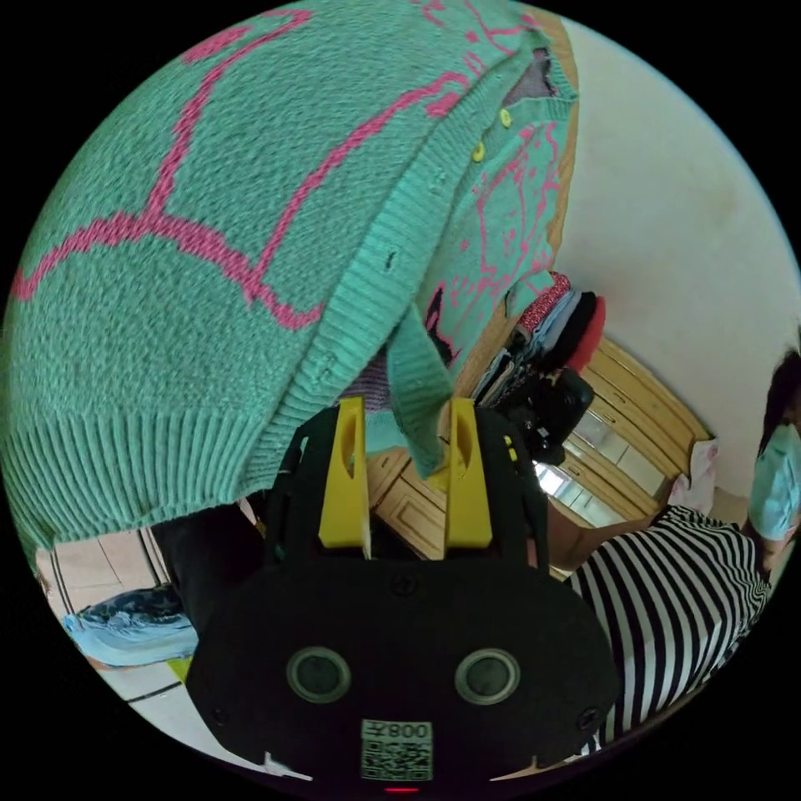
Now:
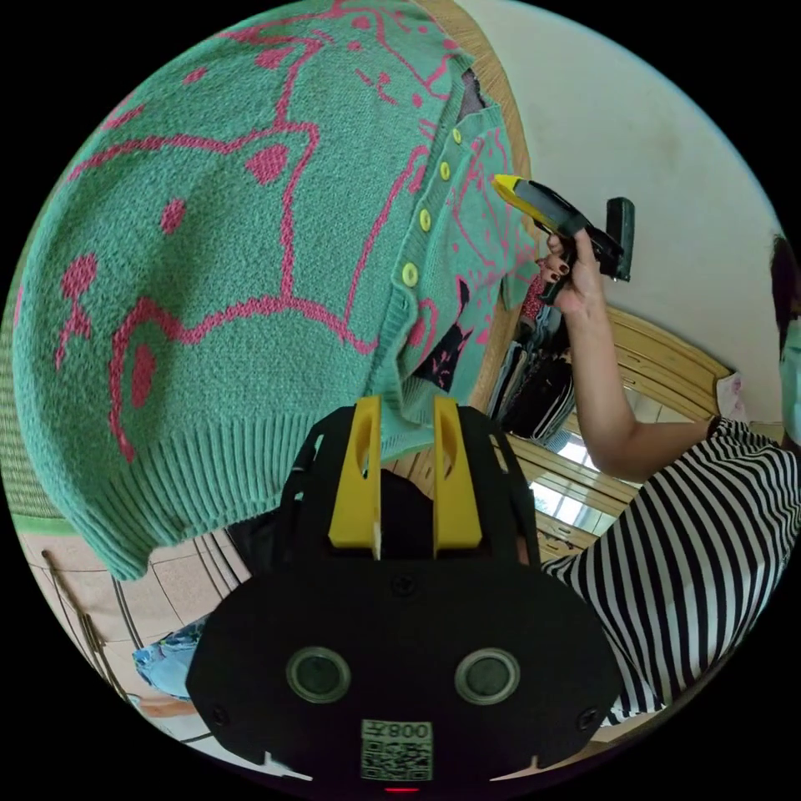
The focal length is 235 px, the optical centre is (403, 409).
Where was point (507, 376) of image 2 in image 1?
[488, 384]
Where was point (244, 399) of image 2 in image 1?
[78, 390]
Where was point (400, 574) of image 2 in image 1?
on the gripper
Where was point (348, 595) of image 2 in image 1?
on the gripper
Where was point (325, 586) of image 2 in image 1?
on the gripper
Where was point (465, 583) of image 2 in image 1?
on the gripper
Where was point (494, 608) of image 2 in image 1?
on the gripper
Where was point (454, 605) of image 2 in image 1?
on the gripper
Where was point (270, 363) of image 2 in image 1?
[113, 330]
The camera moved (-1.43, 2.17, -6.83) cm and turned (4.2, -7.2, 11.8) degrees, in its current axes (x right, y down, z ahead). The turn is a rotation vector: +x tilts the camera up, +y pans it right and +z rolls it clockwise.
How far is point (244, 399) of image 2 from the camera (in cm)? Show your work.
In image 1: (78, 390)
Lens distortion: too large to triangulate
Depth ≈ 10.5 cm
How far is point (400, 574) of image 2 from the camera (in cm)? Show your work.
In image 1: it moves with the camera, so can't triangulate
Depth ≈ 4.9 cm
